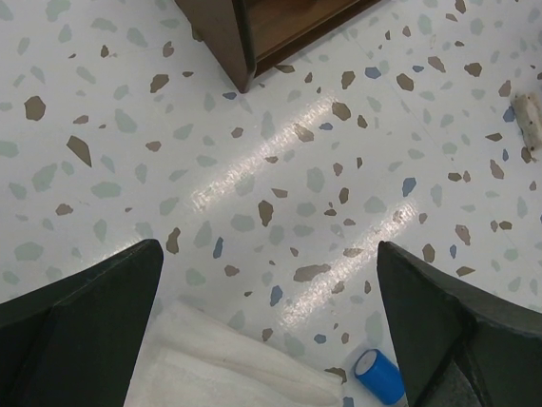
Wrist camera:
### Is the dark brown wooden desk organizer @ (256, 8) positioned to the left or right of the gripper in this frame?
Left

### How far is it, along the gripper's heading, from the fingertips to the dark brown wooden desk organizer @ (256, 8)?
Approximately 199 millimeters

